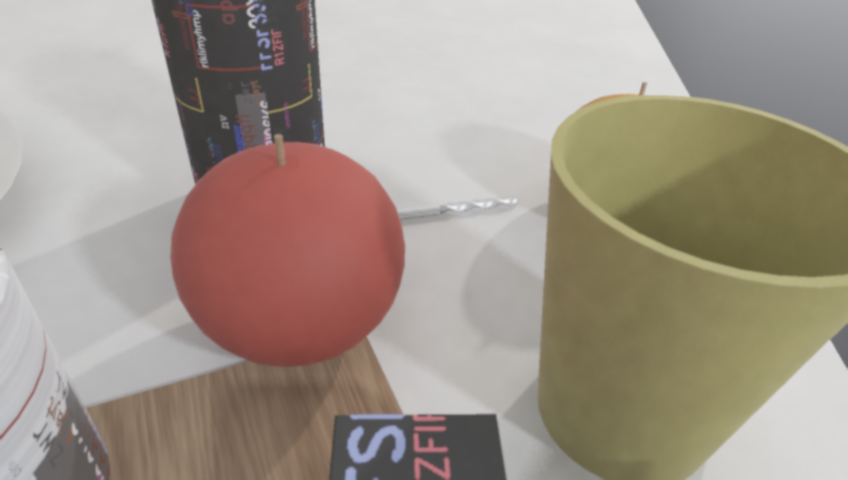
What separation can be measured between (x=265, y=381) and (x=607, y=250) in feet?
0.462

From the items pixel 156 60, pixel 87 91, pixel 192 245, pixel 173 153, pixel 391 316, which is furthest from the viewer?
pixel 156 60

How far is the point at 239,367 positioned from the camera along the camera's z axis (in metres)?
0.226

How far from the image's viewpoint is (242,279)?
0.180 m

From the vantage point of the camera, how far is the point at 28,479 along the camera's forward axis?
14.1 centimetres

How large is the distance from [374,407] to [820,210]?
15.7 centimetres

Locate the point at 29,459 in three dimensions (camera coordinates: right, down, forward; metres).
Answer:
(-0.094, 0.052, 0.141)

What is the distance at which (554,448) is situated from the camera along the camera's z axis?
0.208 metres

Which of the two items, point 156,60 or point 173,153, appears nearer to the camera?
point 173,153

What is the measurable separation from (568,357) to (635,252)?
0.179 ft

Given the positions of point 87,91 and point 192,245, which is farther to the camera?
point 87,91

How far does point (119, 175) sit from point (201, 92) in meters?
0.117

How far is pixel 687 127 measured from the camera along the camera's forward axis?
0.632 feet

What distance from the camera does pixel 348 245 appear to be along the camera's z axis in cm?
18.7

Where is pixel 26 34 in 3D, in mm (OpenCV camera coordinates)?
(-322, -166, 479)

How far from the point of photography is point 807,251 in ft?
0.583

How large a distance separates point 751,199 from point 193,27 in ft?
0.685

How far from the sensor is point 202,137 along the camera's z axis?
25.9cm

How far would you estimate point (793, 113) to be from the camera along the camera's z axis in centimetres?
244.6

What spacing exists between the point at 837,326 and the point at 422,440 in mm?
106

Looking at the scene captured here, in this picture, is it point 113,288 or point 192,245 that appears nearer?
point 192,245

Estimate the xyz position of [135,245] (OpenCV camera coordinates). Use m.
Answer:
(-0.138, 0.003, 0.282)

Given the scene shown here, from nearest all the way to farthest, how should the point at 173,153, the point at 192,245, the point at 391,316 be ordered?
the point at 192,245 < the point at 391,316 < the point at 173,153
